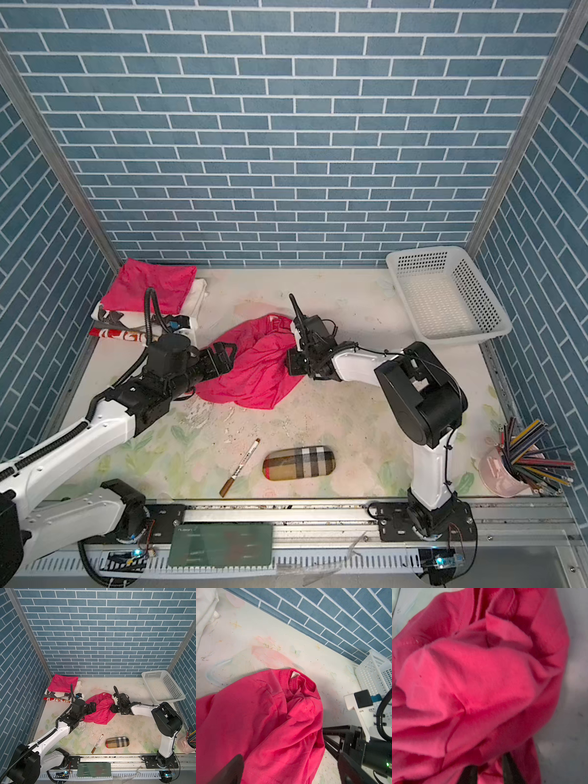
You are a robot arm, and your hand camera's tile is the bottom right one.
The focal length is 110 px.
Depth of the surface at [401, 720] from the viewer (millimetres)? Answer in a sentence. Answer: From where the picture was taken, the surface at [401, 720] is about 88 millimetres away.
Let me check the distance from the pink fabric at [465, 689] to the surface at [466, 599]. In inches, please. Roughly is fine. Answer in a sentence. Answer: The segment joining the pink fabric at [465, 689] and the surface at [466, 599] has a length of 4 inches.
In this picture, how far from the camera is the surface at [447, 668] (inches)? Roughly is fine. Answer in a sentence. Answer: From the lens, the surface at [447, 668] is about 3 inches away.
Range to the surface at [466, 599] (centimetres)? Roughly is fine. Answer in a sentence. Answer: The surface at [466, 599] sits 12 centimetres from the camera.
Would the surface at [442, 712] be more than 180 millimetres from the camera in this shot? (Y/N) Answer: N
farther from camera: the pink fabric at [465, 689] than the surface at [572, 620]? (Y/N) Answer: N
